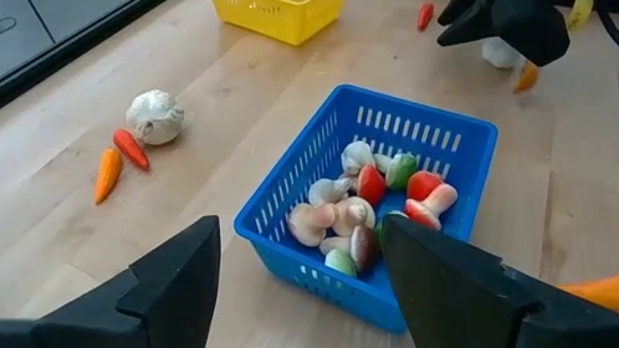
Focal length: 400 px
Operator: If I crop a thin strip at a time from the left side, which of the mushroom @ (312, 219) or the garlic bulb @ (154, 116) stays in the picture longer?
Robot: the mushroom
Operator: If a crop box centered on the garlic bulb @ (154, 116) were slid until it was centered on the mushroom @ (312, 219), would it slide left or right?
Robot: right
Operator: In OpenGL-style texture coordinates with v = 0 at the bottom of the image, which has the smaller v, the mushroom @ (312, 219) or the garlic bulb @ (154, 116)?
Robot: the mushroom
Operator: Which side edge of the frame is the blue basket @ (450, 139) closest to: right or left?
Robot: right
